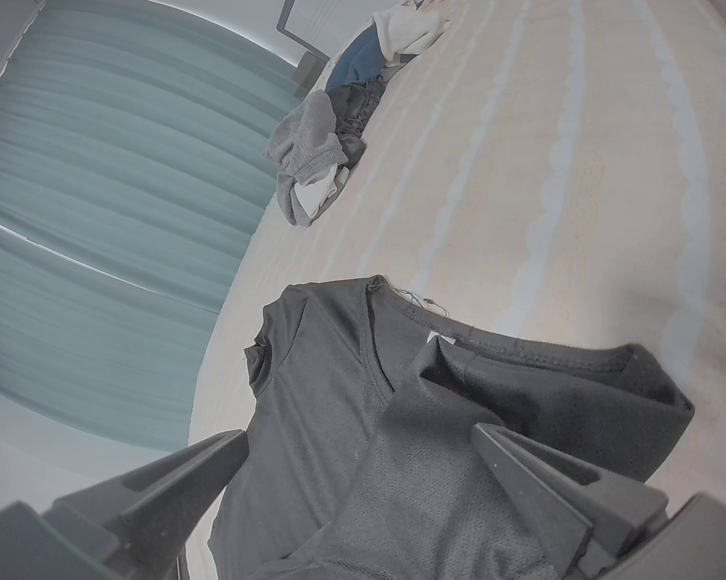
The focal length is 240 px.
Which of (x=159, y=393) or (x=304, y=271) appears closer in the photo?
(x=304, y=271)

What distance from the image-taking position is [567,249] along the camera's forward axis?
102mm

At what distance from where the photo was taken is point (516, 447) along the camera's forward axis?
6.3 centimetres

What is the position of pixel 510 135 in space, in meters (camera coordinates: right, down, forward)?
(0.111, -0.117, 0.153)

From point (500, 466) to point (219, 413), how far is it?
649 millimetres

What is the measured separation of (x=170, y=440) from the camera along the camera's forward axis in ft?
5.45

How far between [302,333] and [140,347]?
1.91m

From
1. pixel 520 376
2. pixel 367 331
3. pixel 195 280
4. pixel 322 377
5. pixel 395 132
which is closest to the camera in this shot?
pixel 520 376

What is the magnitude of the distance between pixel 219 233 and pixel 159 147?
66.1 centimetres

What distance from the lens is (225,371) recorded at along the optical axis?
23.50 inches

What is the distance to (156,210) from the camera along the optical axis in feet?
3.86

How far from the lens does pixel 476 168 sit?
0.17 metres

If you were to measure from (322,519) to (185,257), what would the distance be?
5.547 feet

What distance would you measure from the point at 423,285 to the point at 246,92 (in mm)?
1773

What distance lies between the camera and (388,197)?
255 millimetres

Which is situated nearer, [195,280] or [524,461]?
[524,461]

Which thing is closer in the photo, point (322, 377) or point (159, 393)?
point (322, 377)

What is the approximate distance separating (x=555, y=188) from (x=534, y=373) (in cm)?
10.4

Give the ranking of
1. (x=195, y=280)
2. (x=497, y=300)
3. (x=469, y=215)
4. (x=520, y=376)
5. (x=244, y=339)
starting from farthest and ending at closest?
(x=195, y=280) → (x=244, y=339) → (x=469, y=215) → (x=497, y=300) → (x=520, y=376)

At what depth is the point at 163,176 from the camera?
113.5 centimetres

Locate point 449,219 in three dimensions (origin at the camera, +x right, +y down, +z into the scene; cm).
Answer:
(6.4, -5.3, 17.6)

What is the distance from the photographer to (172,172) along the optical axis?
3.786 ft

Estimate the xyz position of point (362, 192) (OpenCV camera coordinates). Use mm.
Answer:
(0, -127, 310)
